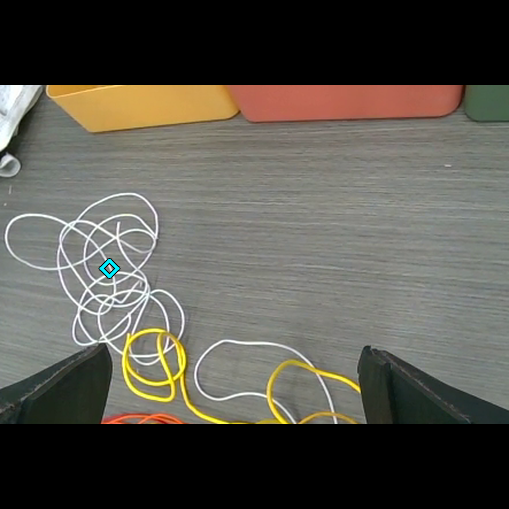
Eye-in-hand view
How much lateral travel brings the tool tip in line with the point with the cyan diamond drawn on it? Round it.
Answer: Left by 12 cm.
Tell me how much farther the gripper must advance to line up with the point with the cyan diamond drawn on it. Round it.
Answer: 21 cm.
